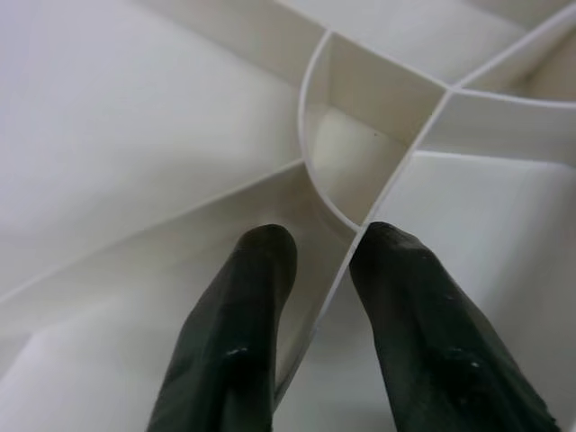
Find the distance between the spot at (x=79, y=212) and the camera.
Approximately 12.1 cm.
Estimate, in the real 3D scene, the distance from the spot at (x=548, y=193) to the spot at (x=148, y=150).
Approximately 12.8 cm.
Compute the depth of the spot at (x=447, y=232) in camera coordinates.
Approximately 10.7 cm.
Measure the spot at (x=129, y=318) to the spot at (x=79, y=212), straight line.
Approximately 3.9 cm.
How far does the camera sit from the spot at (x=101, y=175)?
Approximately 12.4 cm.
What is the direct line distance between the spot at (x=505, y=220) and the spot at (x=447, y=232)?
Approximately 1.8 cm.
